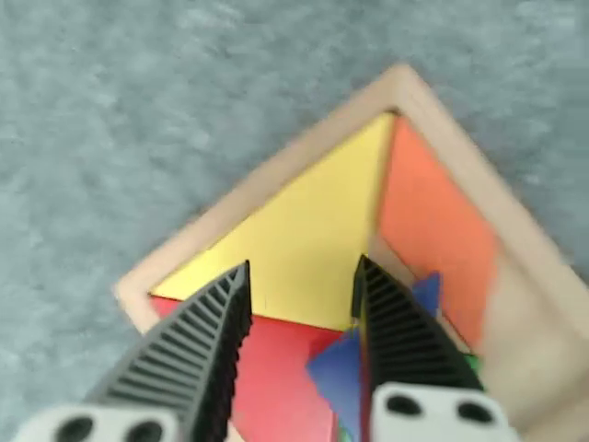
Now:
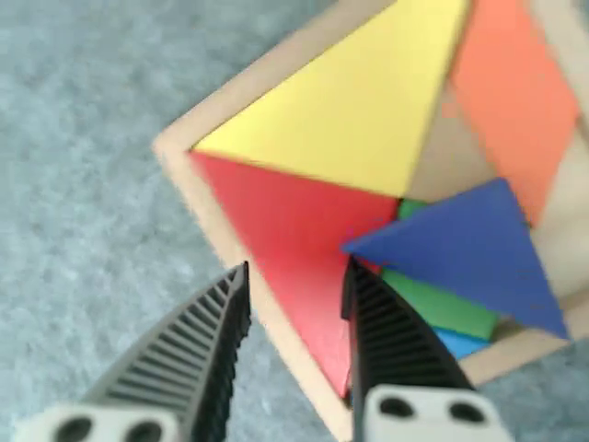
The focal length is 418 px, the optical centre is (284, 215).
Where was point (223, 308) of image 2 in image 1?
on the gripper
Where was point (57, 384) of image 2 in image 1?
out of view
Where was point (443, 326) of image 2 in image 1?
hidden
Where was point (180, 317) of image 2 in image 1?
on the gripper
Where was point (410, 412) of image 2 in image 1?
on the gripper
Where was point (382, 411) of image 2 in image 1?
on the gripper
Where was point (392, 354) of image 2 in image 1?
on the gripper
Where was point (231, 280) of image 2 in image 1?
on the gripper
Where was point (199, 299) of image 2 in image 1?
on the gripper
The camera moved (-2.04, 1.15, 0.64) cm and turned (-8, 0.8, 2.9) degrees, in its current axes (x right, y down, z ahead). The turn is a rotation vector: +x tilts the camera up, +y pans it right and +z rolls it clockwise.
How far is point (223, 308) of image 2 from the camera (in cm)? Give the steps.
In image 1: it moves with the camera, so can't triangulate
Depth ≈ 10.2 cm
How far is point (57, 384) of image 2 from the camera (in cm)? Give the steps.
In image 1: out of view, so can't triangulate
Depth ≈ 16.9 cm
